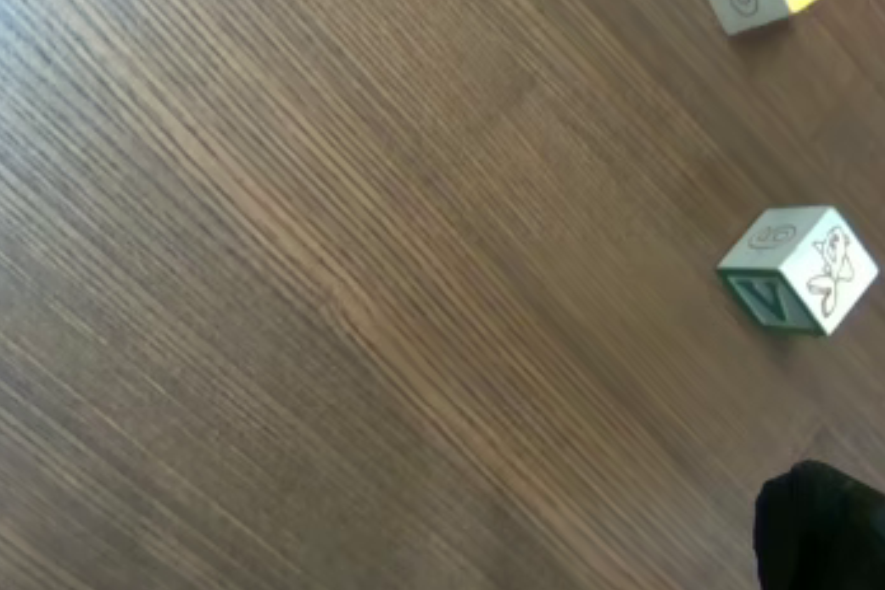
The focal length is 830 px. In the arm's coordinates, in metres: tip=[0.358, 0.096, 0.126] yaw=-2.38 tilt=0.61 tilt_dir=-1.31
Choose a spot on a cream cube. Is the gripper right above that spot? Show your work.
Cream cube: at (797, 268)
Going straight down, the gripper lands at: (217, 371)
Gap right in the picture ≈ 0.174 m
Gap up in the picture ≈ 0.030 m
Picture right, in the arm's axes = (cos(yaw), sin(yaw)) = (cos(-2.38), sin(-2.38)) = (-0.724, -0.690)
Picture up, in the arm's axes = (-sin(yaw), cos(yaw)) = (0.690, -0.724)
Move = gap right × picture right + gap up × picture up = 0.174 × (-0.724, -0.690) + 0.030 × (0.690, -0.724) = (-0.105, -0.142) m
Goal = tip + move = (0.358, 0.096) + (-0.105, -0.142) = (0.253, -0.046) m
Distance to move = √((-0.105)² + (-0.142)²) = 0.177 m
Lined up (within 0.02 m)? 0.177 ≥ 0.02, so no
